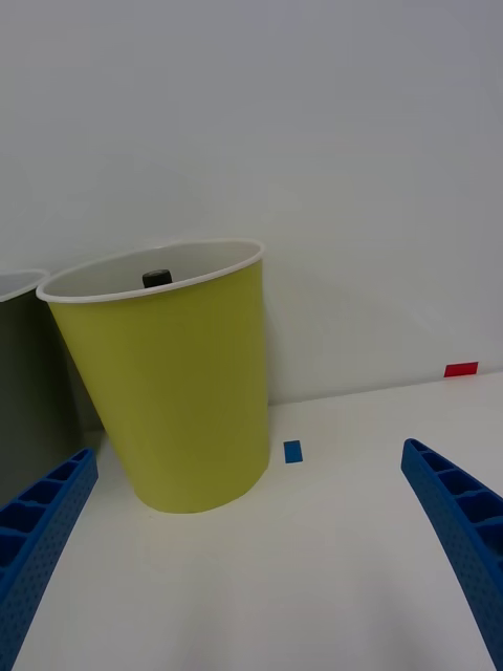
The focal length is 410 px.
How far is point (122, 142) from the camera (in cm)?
42.3
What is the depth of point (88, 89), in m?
0.40
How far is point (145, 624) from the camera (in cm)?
30.1
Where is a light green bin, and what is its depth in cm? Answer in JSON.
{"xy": [179, 388], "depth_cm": 33.5}
